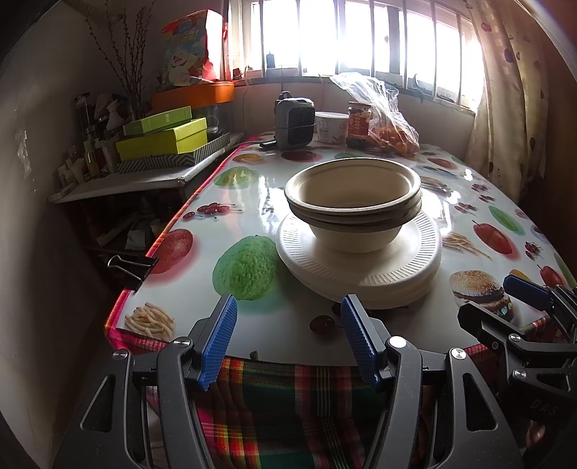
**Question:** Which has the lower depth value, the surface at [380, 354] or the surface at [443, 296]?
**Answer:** surface at [380, 354]

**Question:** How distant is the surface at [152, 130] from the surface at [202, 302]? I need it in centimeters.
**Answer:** 47.8

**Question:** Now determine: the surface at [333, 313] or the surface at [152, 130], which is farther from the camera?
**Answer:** surface at [152, 130]

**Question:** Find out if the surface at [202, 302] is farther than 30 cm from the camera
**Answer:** no

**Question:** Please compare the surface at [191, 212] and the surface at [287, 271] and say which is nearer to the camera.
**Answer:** surface at [287, 271]

